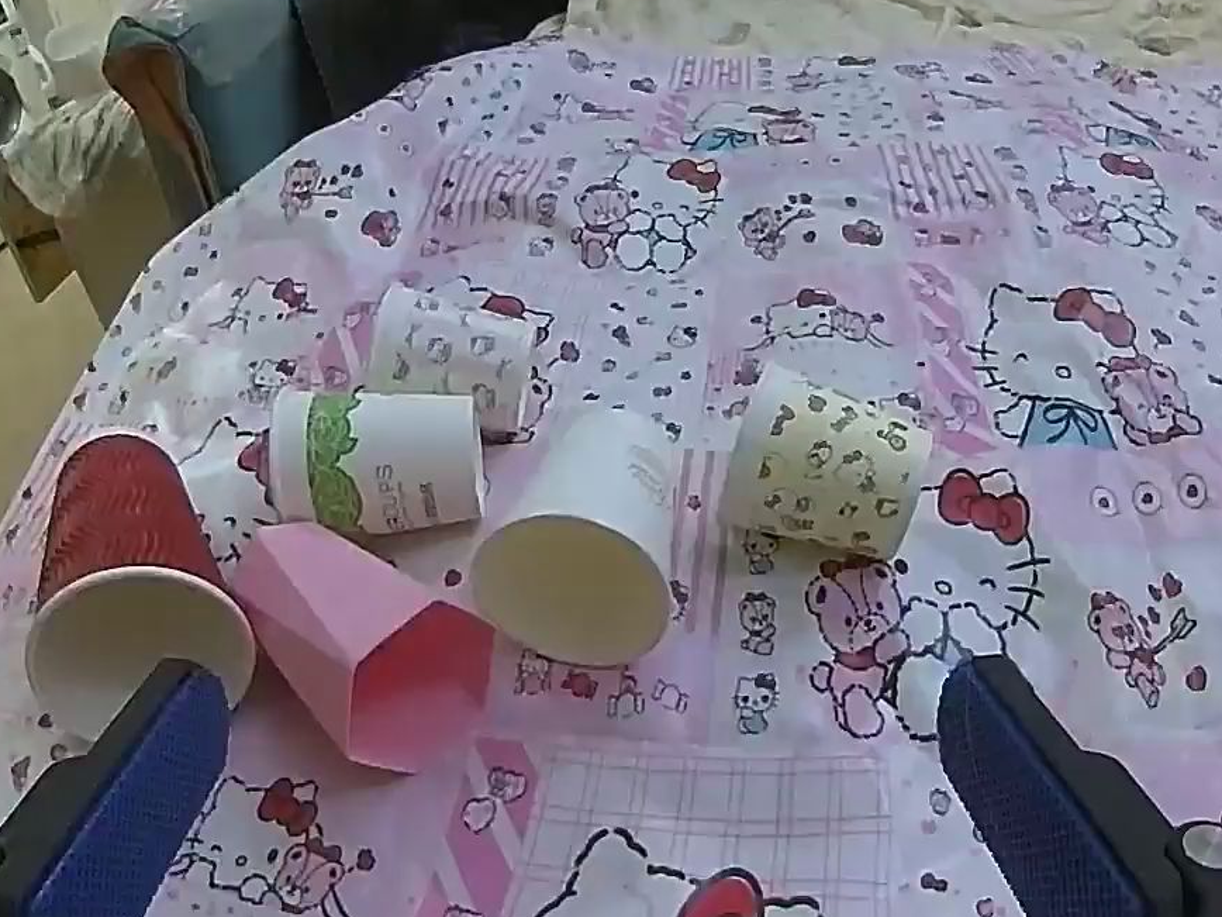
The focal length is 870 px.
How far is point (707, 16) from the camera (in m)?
1.019
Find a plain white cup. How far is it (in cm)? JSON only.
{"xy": [582, 540], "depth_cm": 28.3}
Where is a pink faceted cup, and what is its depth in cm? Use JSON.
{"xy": [365, 651], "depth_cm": 25.7}
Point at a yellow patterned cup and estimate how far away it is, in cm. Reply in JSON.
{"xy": [829, 475], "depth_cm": 31.0}
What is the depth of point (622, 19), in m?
0.987
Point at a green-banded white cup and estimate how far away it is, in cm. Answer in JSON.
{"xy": [376, 459], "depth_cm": 34.2}
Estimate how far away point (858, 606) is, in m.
0.317
